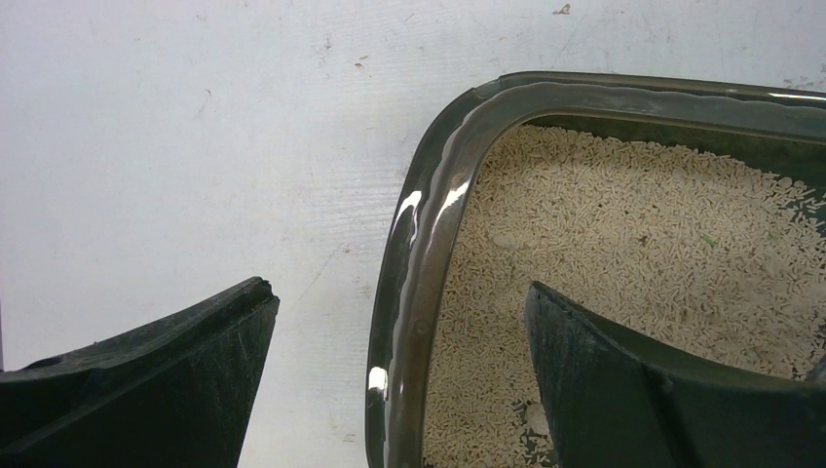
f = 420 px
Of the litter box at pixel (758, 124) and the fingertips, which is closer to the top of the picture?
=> the litter box at pixel (758, 124)
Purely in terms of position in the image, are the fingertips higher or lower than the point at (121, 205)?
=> lower
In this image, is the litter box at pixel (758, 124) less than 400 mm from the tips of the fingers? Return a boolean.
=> true
